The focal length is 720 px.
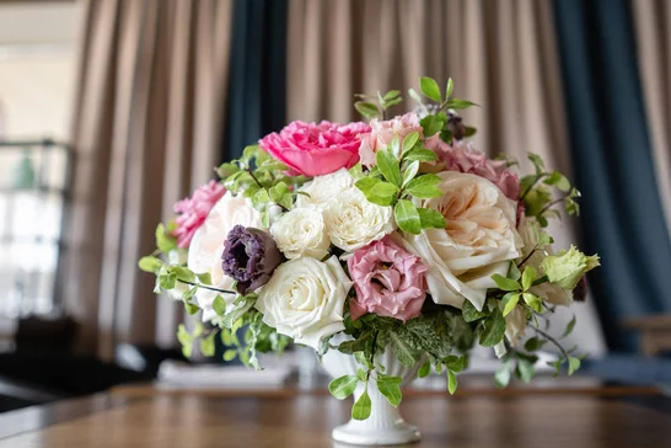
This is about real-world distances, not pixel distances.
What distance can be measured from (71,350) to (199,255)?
314cm

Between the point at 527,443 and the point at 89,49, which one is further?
the point at 89,49

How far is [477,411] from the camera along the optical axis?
1228mm

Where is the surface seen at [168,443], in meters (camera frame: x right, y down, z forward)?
(-0.21, 0.27, 0.90)

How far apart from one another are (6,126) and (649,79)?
3862 millimetres

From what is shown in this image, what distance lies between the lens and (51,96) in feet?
16.0

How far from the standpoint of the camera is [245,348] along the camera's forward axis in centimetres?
90

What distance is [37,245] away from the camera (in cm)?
385

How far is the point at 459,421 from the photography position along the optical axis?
109 cm

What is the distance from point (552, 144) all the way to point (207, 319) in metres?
3.16

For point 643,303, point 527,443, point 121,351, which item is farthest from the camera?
point 643,303

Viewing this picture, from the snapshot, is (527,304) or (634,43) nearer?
(527,304)

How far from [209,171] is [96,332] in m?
1.03

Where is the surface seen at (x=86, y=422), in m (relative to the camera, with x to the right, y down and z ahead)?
(-0.38, 0.30, 1.10)

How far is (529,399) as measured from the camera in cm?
143

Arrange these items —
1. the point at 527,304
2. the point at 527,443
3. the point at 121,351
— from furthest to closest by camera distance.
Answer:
1. the point at 121,351
2. the point at 527,443
3. the point at 527,304

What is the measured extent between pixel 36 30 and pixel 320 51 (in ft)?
6.73

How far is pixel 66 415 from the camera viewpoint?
3.88 feet

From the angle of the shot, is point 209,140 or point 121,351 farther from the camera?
point 209,140

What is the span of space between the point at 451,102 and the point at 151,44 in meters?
3.56

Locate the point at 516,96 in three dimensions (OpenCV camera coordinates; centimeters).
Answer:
(99, -69, 393)

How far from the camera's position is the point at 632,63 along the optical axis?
3.91 metres

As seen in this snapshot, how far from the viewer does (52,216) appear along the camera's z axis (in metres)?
4.00
